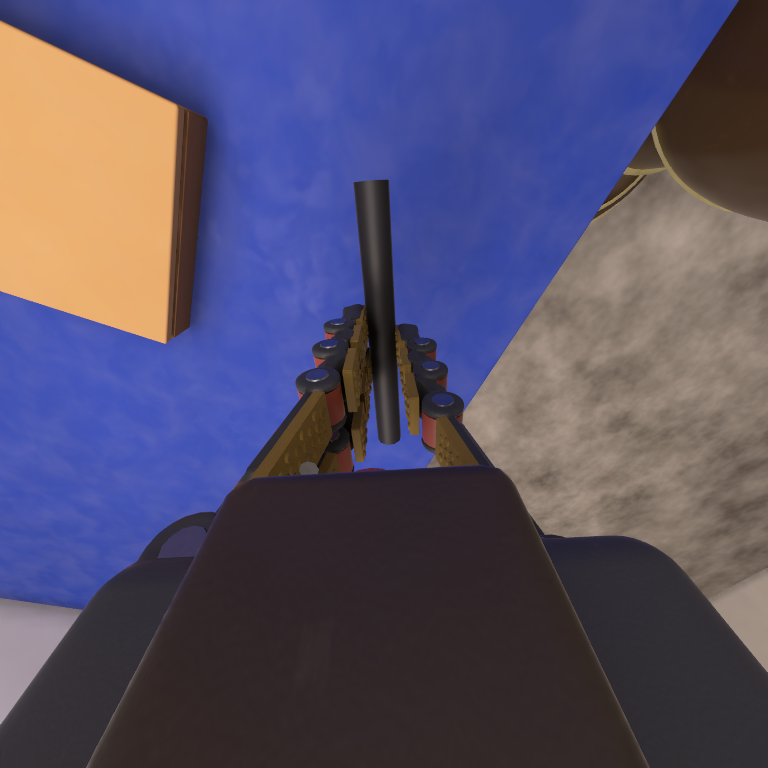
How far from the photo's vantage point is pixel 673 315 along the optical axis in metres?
1.186

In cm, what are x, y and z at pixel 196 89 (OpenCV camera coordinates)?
(-13.7, -21.5, 22.6)

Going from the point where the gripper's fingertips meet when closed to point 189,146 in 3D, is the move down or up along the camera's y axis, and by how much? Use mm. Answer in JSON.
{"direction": "up", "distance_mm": 155}

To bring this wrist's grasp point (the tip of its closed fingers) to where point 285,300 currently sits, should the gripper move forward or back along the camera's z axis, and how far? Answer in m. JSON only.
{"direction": "forward", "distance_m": 0.139}

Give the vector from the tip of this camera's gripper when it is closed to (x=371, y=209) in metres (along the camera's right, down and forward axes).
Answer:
(-0.005, -0.061, -0.030)

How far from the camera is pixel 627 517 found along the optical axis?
1.837 metres

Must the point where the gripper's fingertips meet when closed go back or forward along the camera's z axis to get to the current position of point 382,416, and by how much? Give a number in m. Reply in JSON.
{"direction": "forward", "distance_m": 0.030}

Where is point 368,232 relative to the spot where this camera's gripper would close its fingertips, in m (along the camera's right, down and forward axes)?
(-0.007, -0.054, -0.025)

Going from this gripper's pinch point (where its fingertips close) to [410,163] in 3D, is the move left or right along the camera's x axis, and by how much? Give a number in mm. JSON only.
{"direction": "right", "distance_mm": 22}

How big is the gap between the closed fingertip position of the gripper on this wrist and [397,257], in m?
0.157

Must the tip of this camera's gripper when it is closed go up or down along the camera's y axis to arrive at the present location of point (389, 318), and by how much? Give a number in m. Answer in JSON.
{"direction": "up", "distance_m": 0.019}

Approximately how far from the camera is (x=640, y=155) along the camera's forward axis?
1.651 ft

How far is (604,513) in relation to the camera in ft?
5.952

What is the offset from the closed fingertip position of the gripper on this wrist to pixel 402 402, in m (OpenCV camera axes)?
(0.023, 0.039, 0.205)

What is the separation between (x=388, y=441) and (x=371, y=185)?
0.145 metres

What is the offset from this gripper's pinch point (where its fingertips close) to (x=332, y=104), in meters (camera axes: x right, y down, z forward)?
(-0.038, -0.192, 0.063)

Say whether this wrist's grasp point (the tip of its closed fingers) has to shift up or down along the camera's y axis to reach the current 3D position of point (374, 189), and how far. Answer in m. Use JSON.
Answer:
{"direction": "up", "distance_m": 0.068}

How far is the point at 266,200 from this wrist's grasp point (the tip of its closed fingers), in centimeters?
19.5
